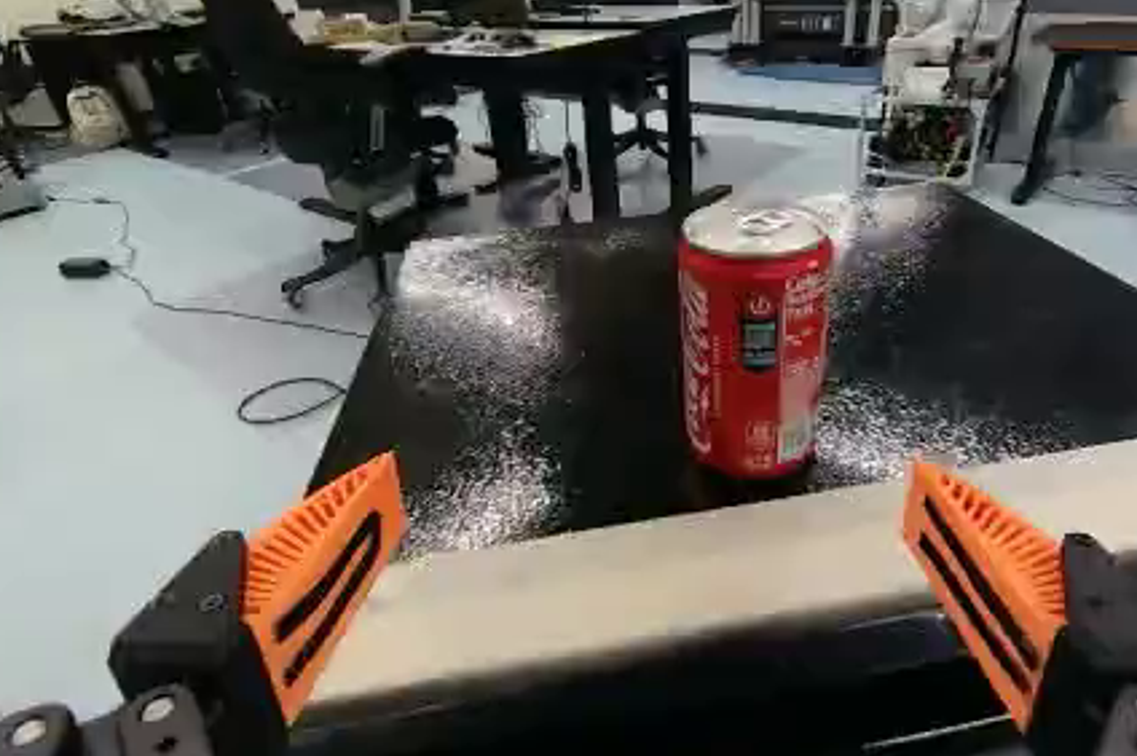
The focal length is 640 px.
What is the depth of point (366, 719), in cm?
20.2
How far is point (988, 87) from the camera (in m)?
2.802
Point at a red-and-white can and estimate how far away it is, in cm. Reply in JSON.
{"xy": [752, 261], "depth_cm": 22.8}
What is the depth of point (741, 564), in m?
0.236
